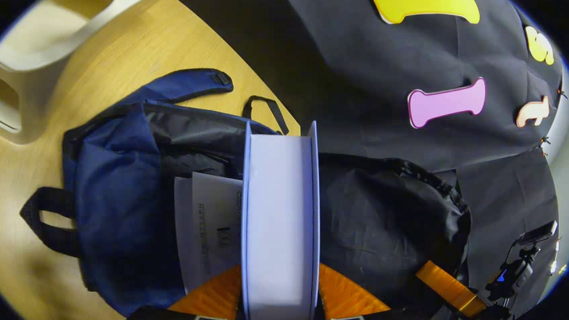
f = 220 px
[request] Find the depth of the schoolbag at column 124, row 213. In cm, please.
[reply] ~15 cm
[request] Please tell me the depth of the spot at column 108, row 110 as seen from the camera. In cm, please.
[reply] ~16 cm
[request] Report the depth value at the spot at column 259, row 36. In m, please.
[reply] ~0.38 m
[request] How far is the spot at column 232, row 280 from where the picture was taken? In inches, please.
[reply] ~4 in
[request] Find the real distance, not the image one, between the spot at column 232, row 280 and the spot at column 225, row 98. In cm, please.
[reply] ~34 cm
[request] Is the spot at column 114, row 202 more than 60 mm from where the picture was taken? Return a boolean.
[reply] true
